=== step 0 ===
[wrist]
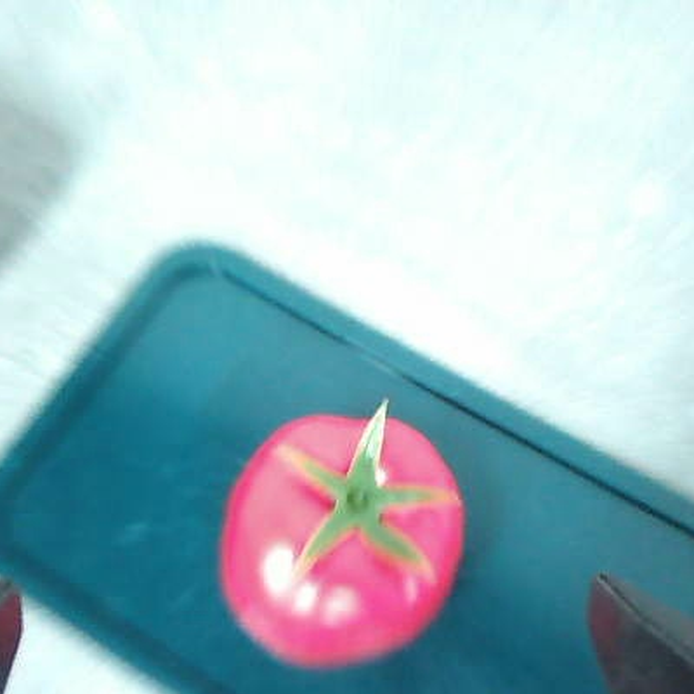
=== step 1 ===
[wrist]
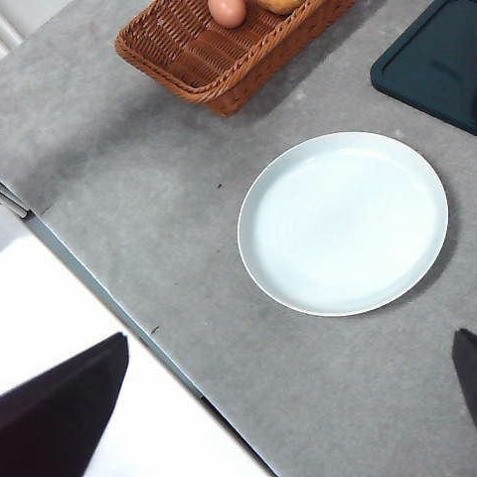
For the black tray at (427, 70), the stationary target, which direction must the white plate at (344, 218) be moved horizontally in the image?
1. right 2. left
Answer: 1
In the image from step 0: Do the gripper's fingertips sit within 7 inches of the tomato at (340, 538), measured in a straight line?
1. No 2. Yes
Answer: 2
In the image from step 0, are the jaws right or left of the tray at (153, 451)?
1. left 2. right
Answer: 2
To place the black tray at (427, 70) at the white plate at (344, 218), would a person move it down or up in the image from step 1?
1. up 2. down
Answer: 2
